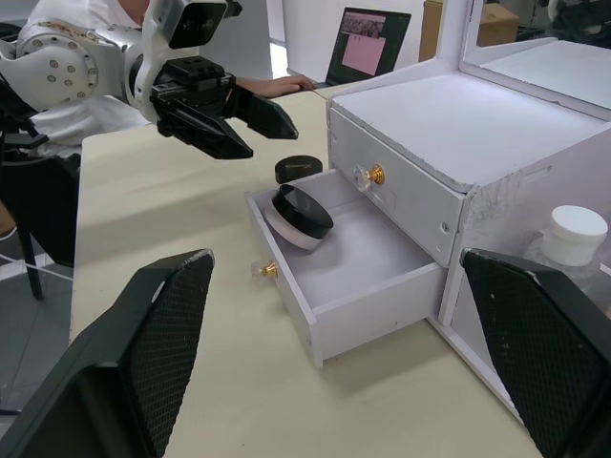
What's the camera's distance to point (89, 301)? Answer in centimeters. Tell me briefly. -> Seen from the camera, point (89, 301) lies at a depth of 30.7 centimeters.
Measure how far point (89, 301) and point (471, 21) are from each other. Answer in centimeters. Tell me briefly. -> distance from point (89, 301) to point (471, 21) is roughly 38.6 centimeters
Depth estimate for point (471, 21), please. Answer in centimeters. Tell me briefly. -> Point (471, 21) lies at roughly 30.1 centimeters from the camera.
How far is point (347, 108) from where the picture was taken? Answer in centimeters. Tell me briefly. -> From the lens, point (347, 108) is about 27.9 centimeters away.
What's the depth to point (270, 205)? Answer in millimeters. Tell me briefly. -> Point (270, 205) has a depth from the camera of 297 millimeters.
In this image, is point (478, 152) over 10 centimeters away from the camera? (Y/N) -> Y
